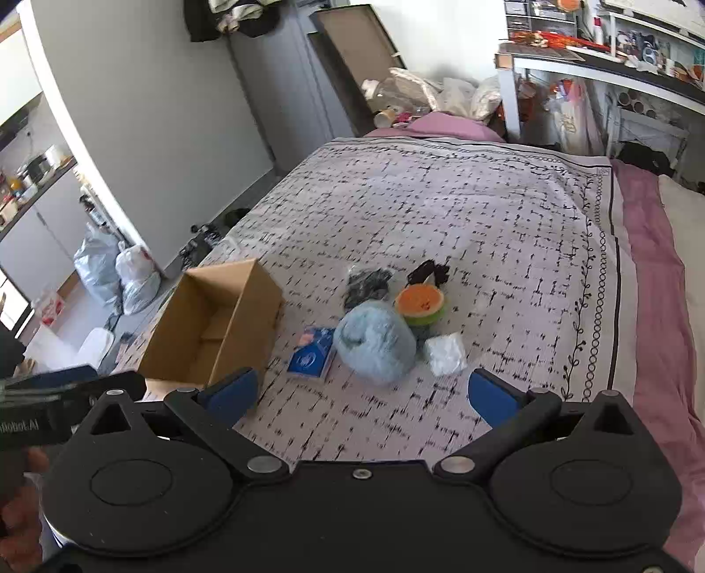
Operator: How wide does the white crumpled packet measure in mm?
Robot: 46 mm
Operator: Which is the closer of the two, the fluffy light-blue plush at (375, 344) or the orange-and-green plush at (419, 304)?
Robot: The fluffy light-blue plush
